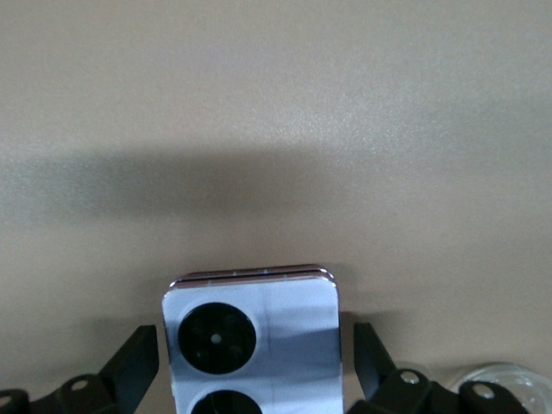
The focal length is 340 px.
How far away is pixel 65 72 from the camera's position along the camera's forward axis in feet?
0.446

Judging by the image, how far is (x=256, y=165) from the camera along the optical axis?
14.2cm

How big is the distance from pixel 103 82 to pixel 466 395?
170mm

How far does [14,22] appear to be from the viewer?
133 millimetres

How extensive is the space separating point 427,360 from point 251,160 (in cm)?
12.3

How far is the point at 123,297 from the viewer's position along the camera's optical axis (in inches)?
5.89

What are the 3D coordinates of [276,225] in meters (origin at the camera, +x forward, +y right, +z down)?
(0.146, -0.001, 0.007)

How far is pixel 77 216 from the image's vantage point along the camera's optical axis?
0.144m

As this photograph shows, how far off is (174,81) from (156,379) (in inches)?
5.38

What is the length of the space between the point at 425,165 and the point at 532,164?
0.047m

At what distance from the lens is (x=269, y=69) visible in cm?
13.7

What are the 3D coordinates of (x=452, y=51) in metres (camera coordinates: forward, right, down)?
(0.136, 0.072, -0.065)

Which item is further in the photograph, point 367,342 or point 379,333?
point 379,333

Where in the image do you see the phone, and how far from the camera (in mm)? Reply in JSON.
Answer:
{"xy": [285, 332], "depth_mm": 141}

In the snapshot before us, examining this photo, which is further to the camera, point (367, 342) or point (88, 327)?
point (88, 327)

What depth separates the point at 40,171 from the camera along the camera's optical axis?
141mm

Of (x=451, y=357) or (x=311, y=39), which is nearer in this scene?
(x=311, y=39)

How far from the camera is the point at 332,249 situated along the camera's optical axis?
0.483 ft
